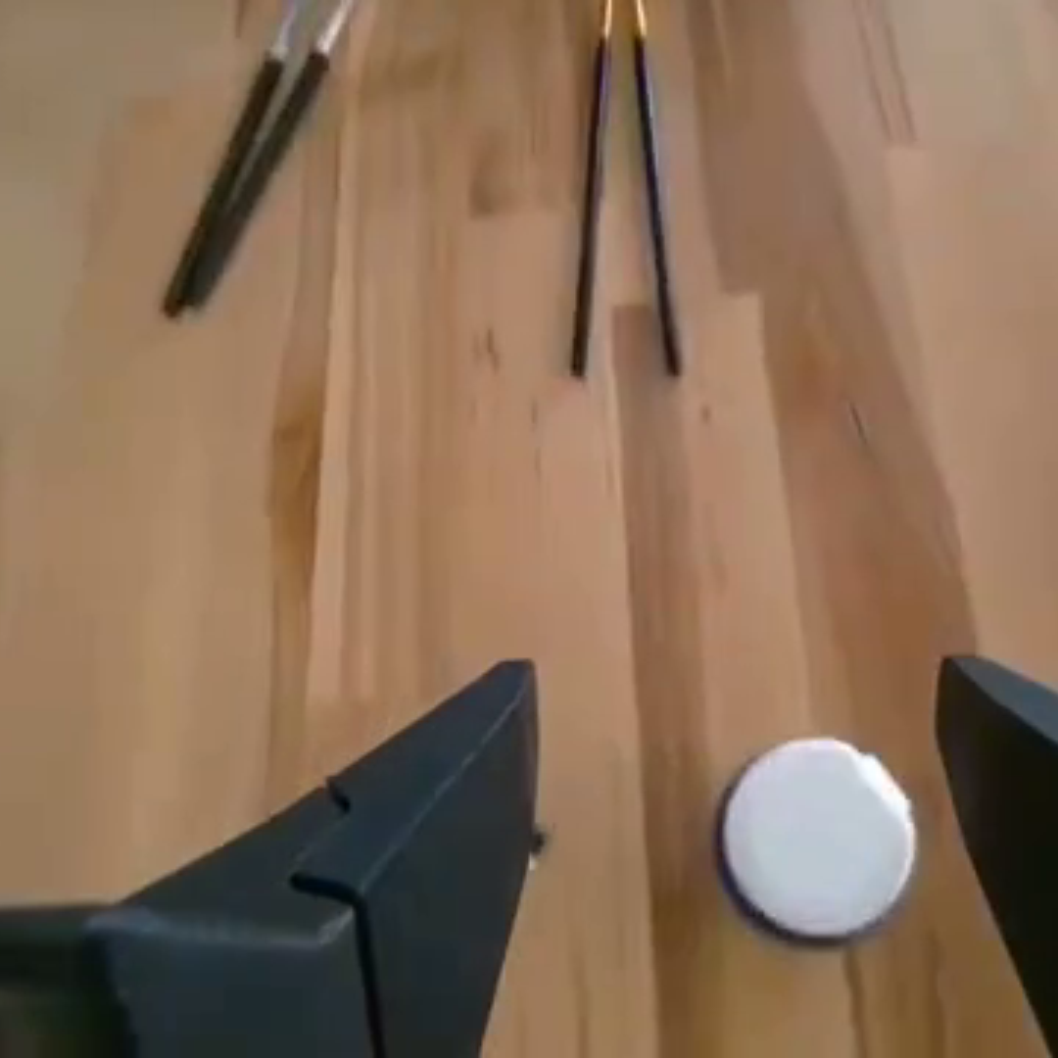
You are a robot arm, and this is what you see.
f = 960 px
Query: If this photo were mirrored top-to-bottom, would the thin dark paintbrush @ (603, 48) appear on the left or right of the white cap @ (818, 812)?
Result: Left
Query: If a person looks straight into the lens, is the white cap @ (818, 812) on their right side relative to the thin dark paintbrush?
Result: No
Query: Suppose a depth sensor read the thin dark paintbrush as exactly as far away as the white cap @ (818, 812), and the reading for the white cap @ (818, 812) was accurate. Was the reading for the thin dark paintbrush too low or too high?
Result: Too low
